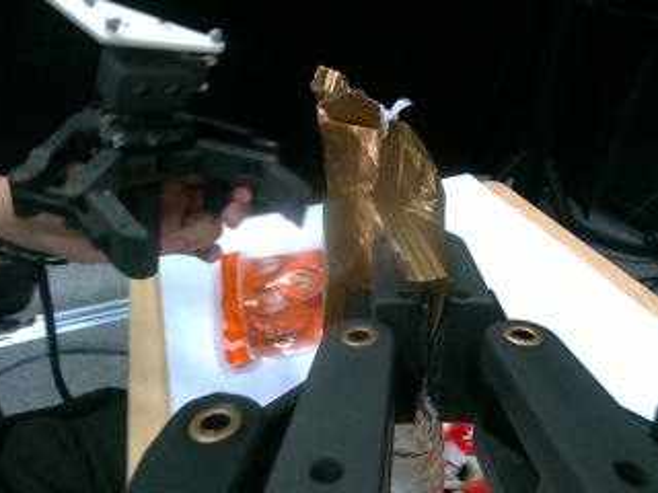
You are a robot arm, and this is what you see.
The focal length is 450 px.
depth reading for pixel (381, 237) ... 0.098 meters.
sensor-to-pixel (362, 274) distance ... 0.107 meters.
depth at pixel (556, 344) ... 0.068 meters.
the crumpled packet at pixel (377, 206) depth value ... 0.100 meters.
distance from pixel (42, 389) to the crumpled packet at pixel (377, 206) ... 1.474 meters.
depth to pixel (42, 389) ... 1.280 meters.
